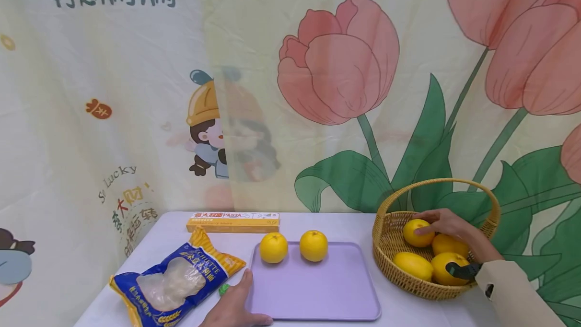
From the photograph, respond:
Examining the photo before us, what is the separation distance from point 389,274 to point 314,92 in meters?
0.53

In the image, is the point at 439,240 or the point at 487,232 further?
the point at 439,240

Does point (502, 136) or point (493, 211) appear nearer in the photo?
point (493, 211)

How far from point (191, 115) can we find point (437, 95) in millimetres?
646

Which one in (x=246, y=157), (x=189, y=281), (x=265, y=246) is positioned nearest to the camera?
(x=189, y=281)

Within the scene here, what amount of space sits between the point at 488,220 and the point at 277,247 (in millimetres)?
499

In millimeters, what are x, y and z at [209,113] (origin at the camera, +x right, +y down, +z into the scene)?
(-220, -152, 618)

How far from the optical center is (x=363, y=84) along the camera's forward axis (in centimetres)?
57.1

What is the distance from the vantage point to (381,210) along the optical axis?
0.52m

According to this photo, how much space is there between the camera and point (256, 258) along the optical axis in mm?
605

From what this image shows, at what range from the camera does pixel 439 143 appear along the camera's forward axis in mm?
640

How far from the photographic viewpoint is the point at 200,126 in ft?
2.10

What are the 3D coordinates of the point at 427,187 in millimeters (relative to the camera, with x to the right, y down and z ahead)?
(446, 86, 732)

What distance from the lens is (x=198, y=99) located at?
0.60 metres

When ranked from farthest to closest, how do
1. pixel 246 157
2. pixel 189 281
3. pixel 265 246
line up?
1. pixel 246 157
2. pixel 265 246
3. pixel 189 281

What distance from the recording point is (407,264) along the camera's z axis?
503 millimetres

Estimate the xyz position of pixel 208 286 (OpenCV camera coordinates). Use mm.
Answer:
(-187, 309, 508)

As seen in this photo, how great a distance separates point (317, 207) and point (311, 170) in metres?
0.17

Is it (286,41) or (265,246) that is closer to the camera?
(286,41)

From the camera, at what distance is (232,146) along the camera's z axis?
2.180 feet

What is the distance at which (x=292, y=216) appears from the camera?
757 millimetres

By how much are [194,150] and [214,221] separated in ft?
0.81

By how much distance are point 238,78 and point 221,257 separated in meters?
0.49
